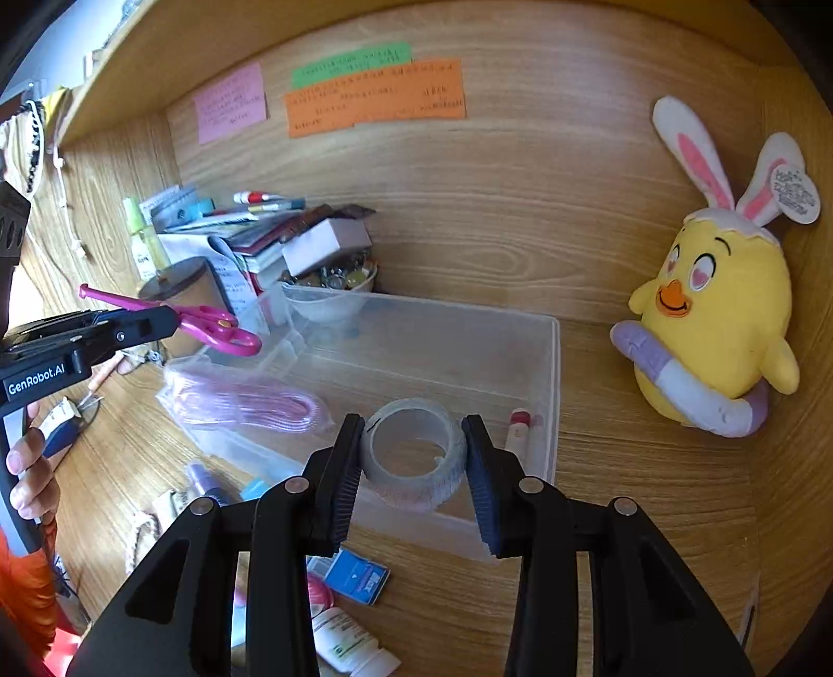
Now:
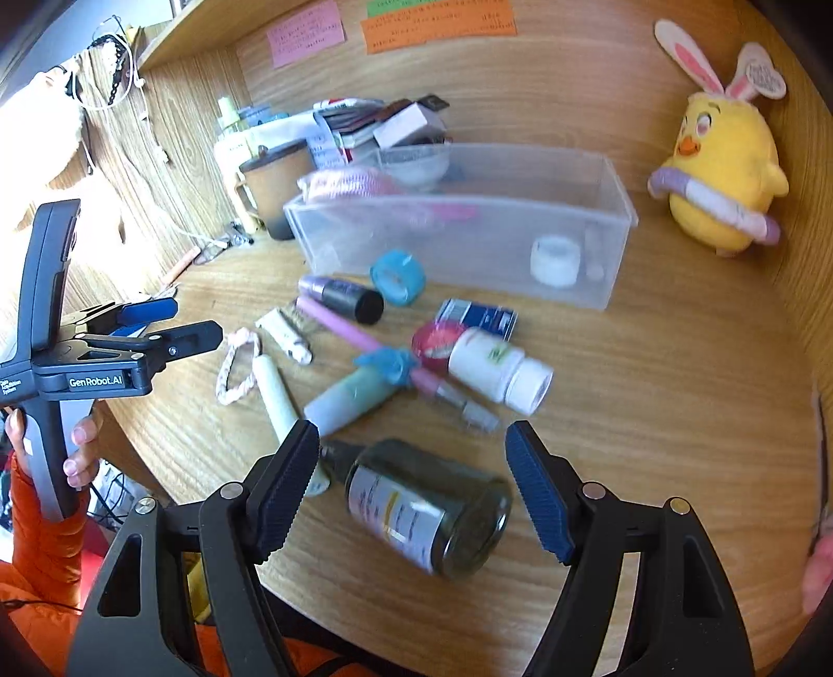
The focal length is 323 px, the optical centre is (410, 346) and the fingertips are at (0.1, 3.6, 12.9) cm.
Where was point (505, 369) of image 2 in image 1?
[350, 666]
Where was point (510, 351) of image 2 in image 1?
[358, 648]
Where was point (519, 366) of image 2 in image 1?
[363, 668]
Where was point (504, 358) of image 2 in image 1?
[348, 654]
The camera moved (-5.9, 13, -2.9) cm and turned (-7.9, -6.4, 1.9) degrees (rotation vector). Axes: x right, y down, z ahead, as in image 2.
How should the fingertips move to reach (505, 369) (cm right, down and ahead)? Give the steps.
Match in image 1: (350, 666)
Lens distortion: too large to triangulate
Estimated depth ≈ 14.7 cm
Right of the camera ≈ 4.5 cm
Down from the camera ≈ 1.1 cm
Offset = (right, down, depth) - fingertips = (4.5, 1.1, 14.7) - (0.1, 3.6, 12.9) = (4.4, -2.5, 1.8) cm
If I closed now, would that point be between the fingertips? no
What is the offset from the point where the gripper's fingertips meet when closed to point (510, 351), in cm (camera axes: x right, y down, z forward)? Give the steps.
Match in image 1: (358, 648)
Lens distortion: too large to triangulate
Estimated depth ≈ 15.1 cm
Right of the camera ≈ 4.9 cm
Down from the camera ≈ 0.3 cm
Offset = (right, down, depth) - fingertips = (4.9, 0.3, 15.1) - (0.1, 3.6, 12.9) = (4.8, -3.3, 2.2) cm
If I closed now, would that point be between the fingertips? no
